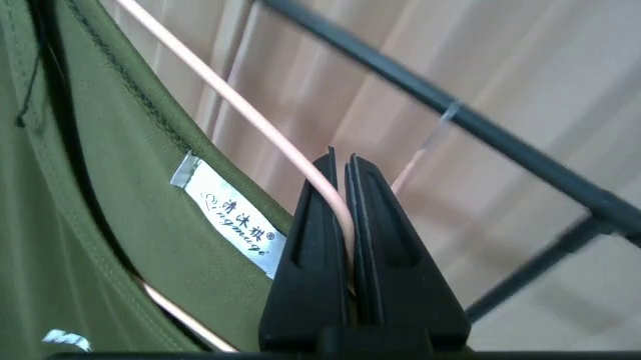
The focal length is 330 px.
What depth does the camera see the spot at x=379, y=148 at in metres? A rough figure will do. Number only.
0.57
Tell me how far into the scene the spot at x=348, y=71 sits, measured from the camera. (in metres) A rough figure will do. Number only.
0.53
Find the depth of the spot at x=522, y=344. (in metres) A rough figure will do. Number only.
0.69
Give the depth of the spot at x=398, y=97 relative to the camera. (in metres) A rough figure will do. Number only.
0.51
Depth of the spot at x=419, y=149 from the viewer in metres? A rough figure will do. Number only.
0.54
How far is the spot at x=419, y=149 located from the spot at x=398, y=97 in metres? A rough figure will do. Number only.
0.10
